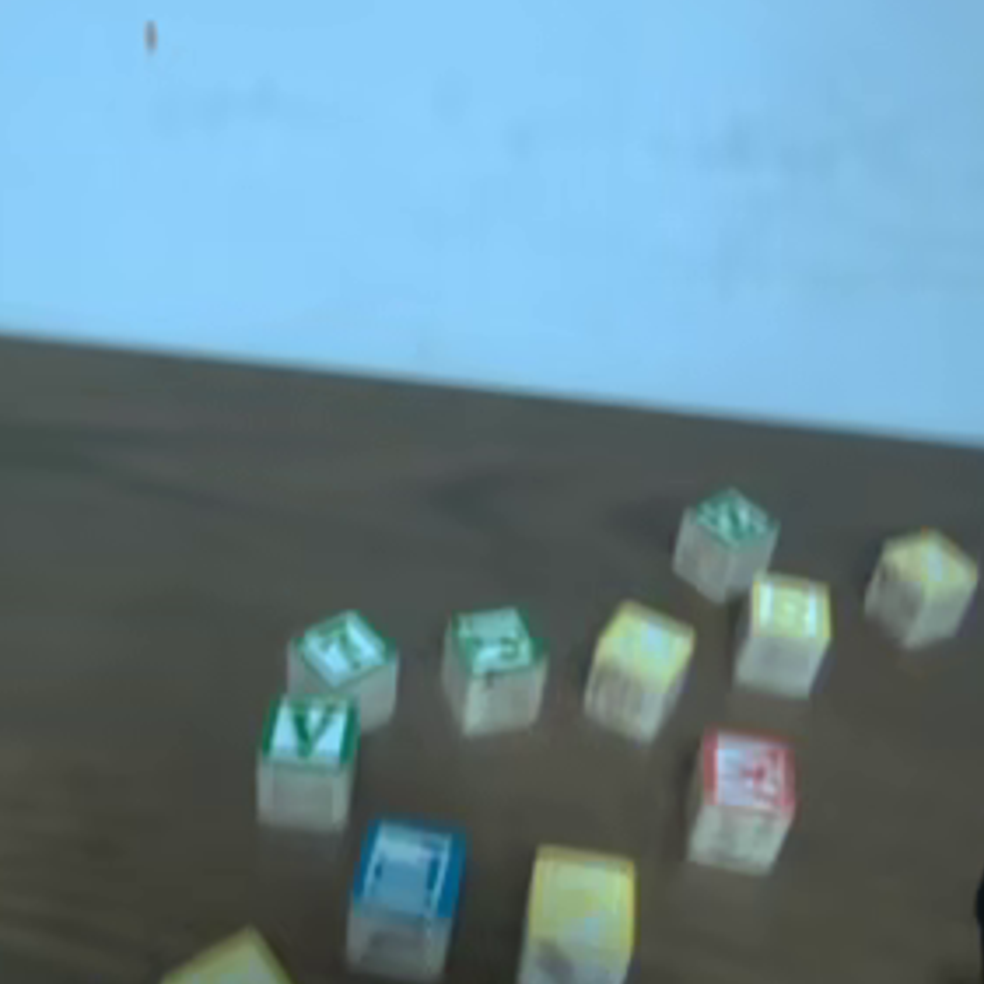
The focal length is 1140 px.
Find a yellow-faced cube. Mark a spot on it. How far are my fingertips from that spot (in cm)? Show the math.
Where the fingertips would meet: at (413, 887), depth ~ 9.5 cm
Yellow-faced cube: at (646, 646), depth ~ 42.2 cm
Forward = object depth - fingertip depth = 42.2 - 9.5 = 32.7 cm
Right of the fingertips ~ 8.3 cm
Down from the fingertips ~ 2.6 cm
Total distance = sqrt(forward**2 + right**2 + down**2) = sqrt(32.7**2 + 8.3**2 + 2.6**2) = 33.8 cm
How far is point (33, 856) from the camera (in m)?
0.368
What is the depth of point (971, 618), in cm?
49.4
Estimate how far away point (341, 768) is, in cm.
36.8
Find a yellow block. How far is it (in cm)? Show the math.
Pixel: (583, 884)
Edges: (530, 893), (633, 911)
Size in the image = sqrt((633 - 530)**2 + (911 - 893)**2) = 105 px
True size ~ 3.1 cm
Depth = focal length * true size / size in the image = 1140 * 3.1 / 105 = 33.7 cm
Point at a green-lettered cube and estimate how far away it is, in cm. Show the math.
Pixel: (341, 660)
Edges: (296, 638), (393, 687)
Size in the image = sqrt((393 - 296)**2 + (687 - 638)**2) = 109 px
True size ~ 3.9 cm
Depth = focal length * true size / size in the image = 1140 * 3.9 / 109 = 40.8 cm
